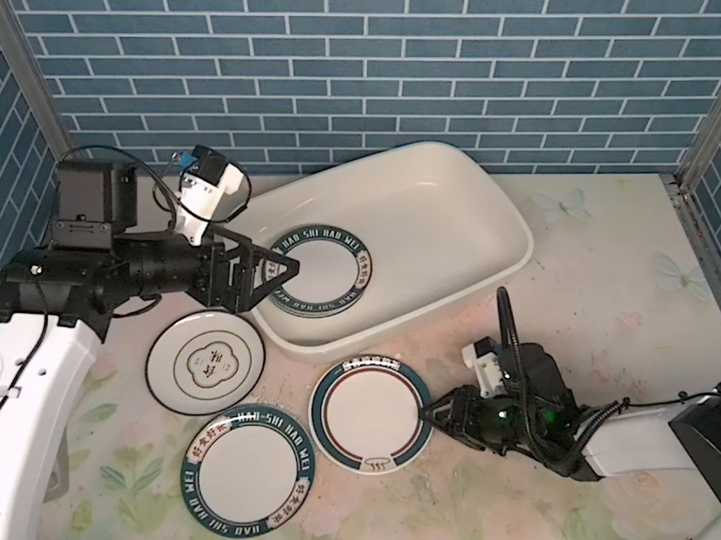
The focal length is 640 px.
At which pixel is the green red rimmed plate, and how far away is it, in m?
(370, 413), 0.926 m
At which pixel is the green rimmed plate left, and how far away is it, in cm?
(247, 470), 86.7 cm
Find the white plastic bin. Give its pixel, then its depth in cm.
(383, 237), 110.3 cm
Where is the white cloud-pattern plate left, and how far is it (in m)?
(200, 363), 0.975 m
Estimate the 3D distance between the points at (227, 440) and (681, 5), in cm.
94.9
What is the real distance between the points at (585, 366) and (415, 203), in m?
0.398
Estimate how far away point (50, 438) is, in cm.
44.9
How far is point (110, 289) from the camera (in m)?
0.509
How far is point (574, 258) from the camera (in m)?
1.127
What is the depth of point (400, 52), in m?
1.065
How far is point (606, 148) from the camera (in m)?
1.225
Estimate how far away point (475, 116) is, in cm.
116.4
